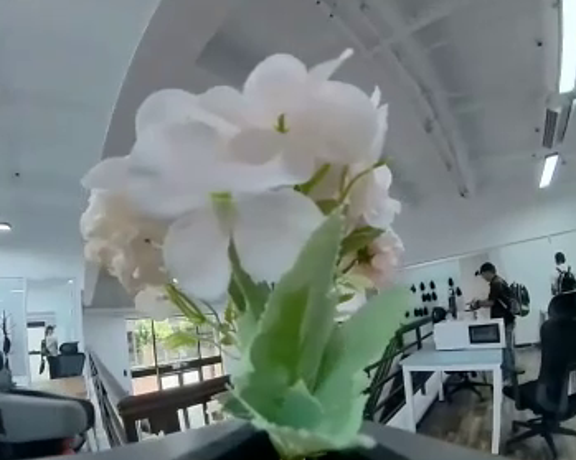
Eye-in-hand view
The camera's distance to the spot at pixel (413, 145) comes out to 3.6 meters.
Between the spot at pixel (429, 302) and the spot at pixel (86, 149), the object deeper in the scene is the spot at pixel (429, 302).
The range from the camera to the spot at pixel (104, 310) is 5.5 meters.
